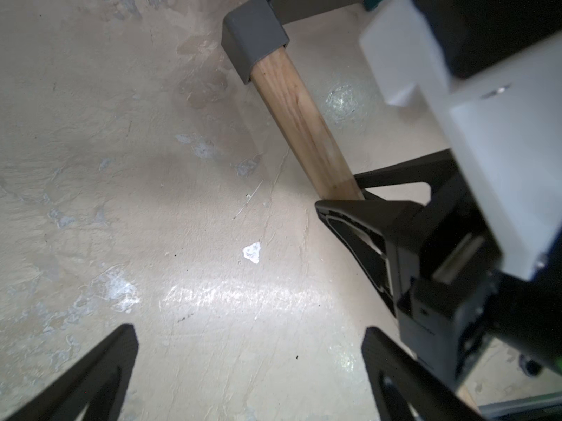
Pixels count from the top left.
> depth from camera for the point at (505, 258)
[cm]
About 8.3 centimeters from the camera.
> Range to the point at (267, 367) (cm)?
Around 22.0 centimeters.
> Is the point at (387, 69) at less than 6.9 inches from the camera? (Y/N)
Y.
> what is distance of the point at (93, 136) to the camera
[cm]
Roughly 15.0 centimeters.
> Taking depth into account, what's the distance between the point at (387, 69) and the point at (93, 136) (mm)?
About 180 millimeters.
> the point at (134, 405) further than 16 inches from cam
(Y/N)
N.
